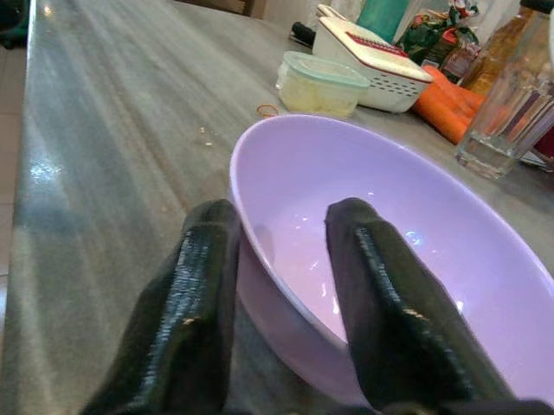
- Determine the additional camera distance of the surface at (215, 155) over the surface at (22, 191). (Unit: centimetres) Just the number.
= 7.4
- How far away does the surface at (161, 167) sit from the point where this was shot (centimetres)? Just the number.
= 21.3
- What depth would a depth sensor at the camera report for the surface at (434, 295) (centimetres)? Just the number.
= 6.2
- From the camera's viewpoint, is the surface at (56, 71) closer in than the surface at (260, 104)? Reply YES or NO.
= YES
